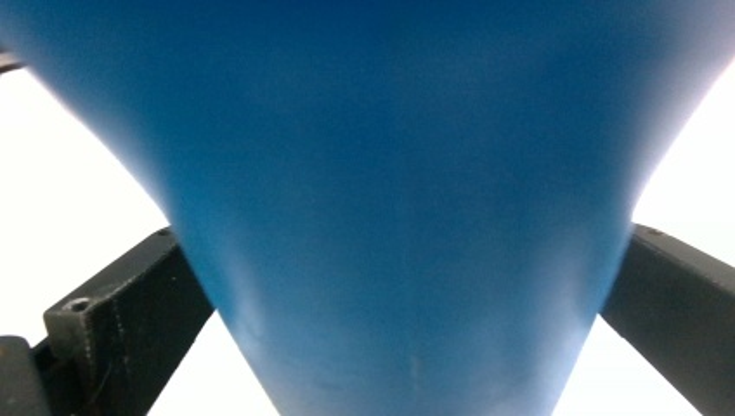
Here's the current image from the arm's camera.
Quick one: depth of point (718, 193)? ~7.7 inches
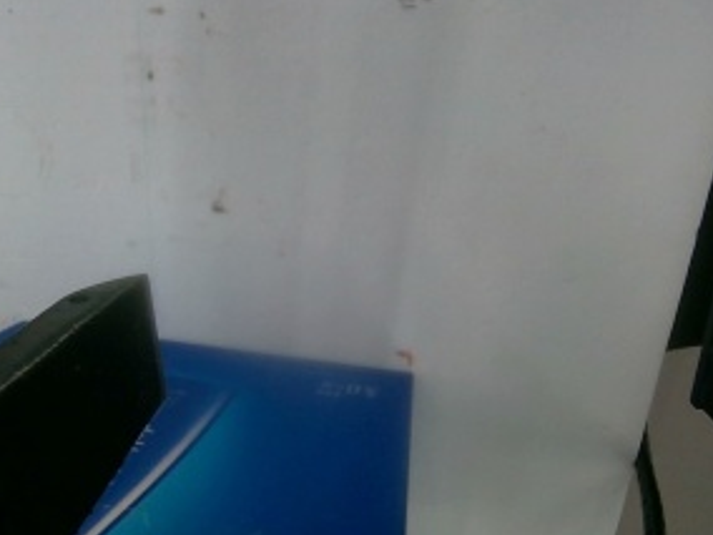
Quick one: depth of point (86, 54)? ~11.4 inches
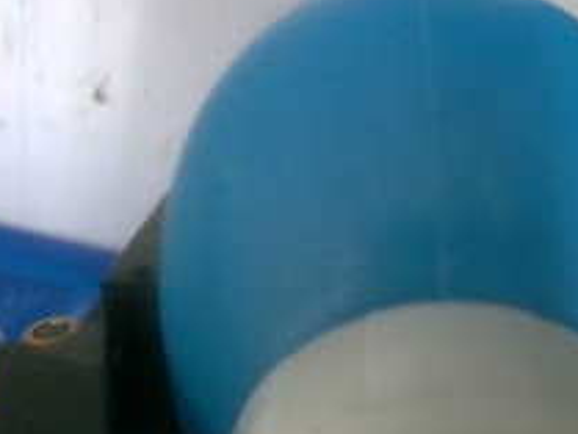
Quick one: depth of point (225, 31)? ~11.3 inches
